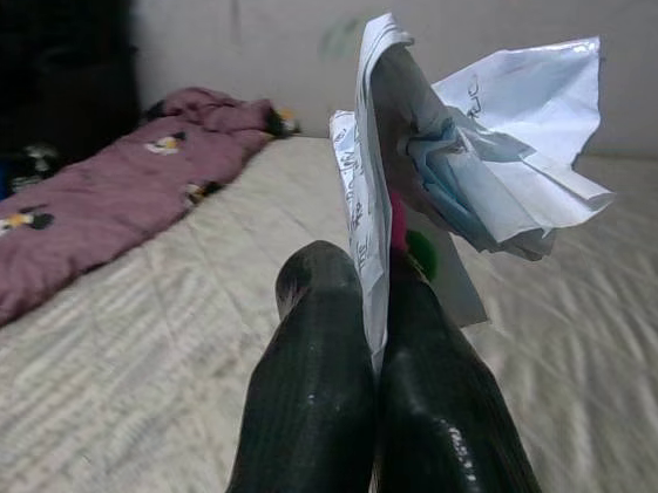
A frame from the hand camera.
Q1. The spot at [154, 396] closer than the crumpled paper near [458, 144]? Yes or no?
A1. No

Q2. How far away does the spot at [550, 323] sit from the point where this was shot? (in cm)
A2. 62.8 centimeters

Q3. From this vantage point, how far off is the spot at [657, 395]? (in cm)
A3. 52.2 centimeters

